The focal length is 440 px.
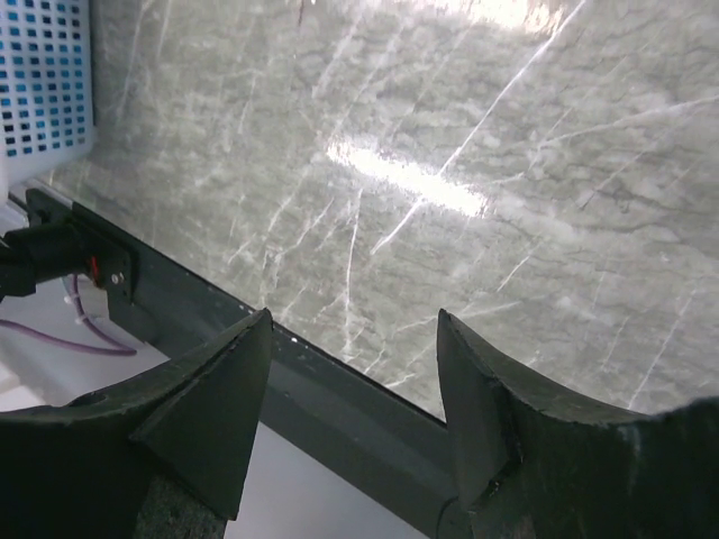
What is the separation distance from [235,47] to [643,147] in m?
0.284

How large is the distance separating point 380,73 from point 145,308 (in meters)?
0.370

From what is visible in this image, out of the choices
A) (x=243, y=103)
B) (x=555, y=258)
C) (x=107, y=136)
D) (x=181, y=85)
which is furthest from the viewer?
(x=107, y=136)

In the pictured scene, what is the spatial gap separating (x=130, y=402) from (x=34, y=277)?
1.577 ft

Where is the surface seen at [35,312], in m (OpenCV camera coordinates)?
(-0.446, 0.061, 0.585)

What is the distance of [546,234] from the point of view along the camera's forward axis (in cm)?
26.0

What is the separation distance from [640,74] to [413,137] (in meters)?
0.126

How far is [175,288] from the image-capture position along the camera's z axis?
454mm

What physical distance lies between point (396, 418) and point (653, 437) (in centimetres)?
33.7

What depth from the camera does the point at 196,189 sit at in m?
0.399

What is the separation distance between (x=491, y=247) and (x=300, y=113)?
0.166 metres

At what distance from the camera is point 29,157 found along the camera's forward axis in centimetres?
38.2

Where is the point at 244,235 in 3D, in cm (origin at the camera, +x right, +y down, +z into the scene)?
(-10.8, -2.8, 38.6)

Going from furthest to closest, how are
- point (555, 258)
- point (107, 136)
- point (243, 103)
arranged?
point (107, 136) → point (243, 103) → point (555, 258)

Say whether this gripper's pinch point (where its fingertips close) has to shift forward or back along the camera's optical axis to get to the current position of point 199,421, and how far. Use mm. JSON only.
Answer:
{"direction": "back", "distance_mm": 61}

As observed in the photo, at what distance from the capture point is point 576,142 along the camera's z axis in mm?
239

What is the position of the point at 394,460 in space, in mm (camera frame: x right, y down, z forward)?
(22, 164, 373)

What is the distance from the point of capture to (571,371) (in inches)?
10.94

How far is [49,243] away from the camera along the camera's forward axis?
1.527ft

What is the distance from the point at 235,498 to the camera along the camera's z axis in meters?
0.111

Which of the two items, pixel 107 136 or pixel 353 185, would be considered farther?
pixel 107 136

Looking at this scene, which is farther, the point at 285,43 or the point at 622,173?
the point at 285,43

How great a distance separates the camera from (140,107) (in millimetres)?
403

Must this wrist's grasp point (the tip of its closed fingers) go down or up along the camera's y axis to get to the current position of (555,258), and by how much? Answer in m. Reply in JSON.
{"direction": "up", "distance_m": 0.024}

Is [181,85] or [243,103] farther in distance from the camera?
[181,85]

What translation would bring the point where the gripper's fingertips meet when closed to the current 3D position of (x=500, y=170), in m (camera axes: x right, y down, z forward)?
(0.084, -0.077, 0.113)

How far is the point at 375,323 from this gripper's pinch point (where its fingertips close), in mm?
196
